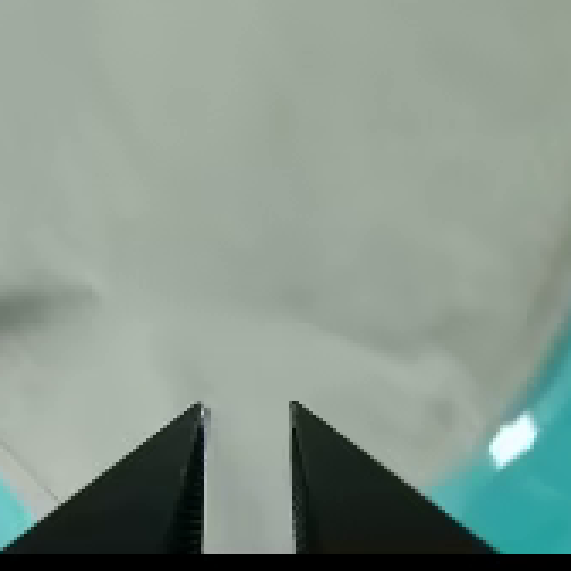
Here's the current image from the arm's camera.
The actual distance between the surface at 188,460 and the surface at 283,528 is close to 21.9 centimeters.
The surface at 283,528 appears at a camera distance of 33.8 centimeters.
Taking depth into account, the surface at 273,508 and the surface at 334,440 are 20.0 centimeters apart.
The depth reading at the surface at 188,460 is 13.4 centimeters.
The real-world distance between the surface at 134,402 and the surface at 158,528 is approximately 23.6 centimeters.
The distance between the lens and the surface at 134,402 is 34.1 centimeters.
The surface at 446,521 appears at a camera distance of 11.6 centimeters.
